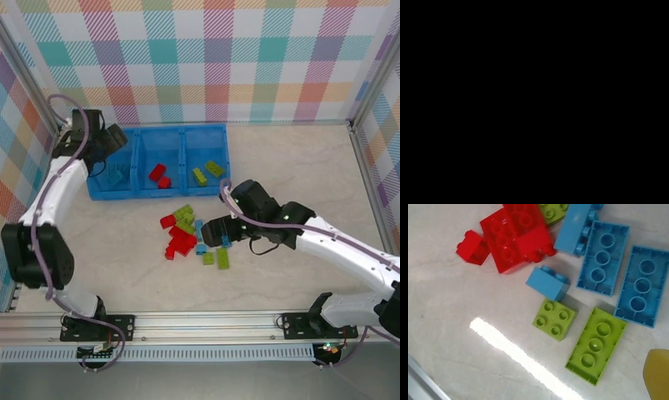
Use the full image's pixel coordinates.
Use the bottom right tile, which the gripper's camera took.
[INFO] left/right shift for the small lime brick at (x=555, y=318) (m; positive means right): 0.04
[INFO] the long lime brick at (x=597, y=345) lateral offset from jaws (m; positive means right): 0.08
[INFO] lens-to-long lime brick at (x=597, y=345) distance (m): 0.24
